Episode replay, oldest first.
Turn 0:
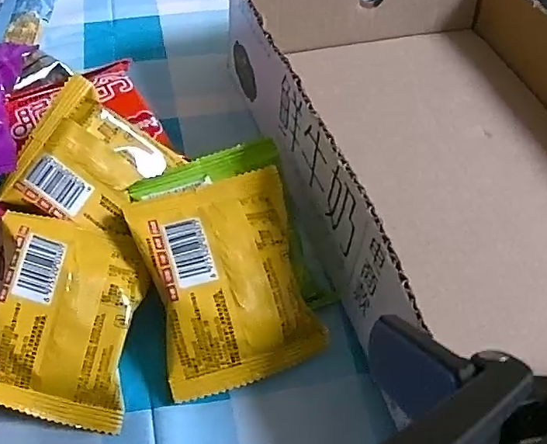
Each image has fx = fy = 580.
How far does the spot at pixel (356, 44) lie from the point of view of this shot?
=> 36.3 centimeters.
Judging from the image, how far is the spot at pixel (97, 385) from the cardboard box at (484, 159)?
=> Just about 23.3 centimeters.
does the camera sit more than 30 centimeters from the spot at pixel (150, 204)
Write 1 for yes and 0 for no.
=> 0
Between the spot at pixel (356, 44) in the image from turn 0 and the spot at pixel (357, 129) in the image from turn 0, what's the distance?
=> About 7.9 centimeters.
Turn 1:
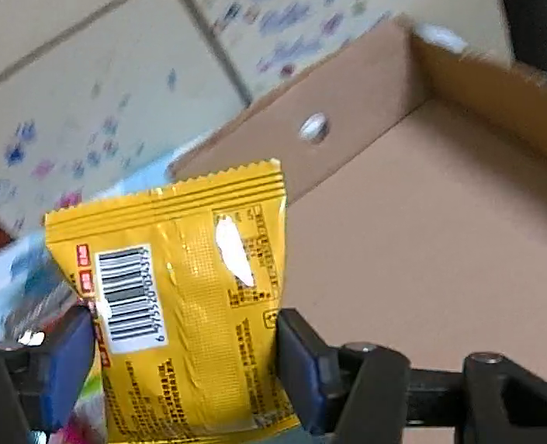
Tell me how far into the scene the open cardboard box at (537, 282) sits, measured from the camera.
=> The open cardboard box at (537, 282) sits about 27.7 centimeters away.
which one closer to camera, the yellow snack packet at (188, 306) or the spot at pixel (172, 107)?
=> The yellow snack packet at (188, 306) is in front.
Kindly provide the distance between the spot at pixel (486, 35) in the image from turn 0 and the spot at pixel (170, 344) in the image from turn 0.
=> Looks like 30.4 centimeters.
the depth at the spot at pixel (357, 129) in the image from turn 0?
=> Around 31.6 centimeters.
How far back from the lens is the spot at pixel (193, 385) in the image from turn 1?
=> 12.9 centimeters from the camera.
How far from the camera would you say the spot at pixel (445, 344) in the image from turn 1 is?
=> Close to 28.1 centimeters.
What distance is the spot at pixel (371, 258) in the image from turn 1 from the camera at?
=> The spot at pixel (371, 258) in the image from turn 1 sits about 33.3 centimeters away.
